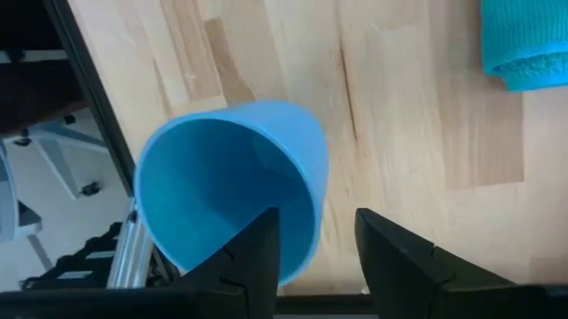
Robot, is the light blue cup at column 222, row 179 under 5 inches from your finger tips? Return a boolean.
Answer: True
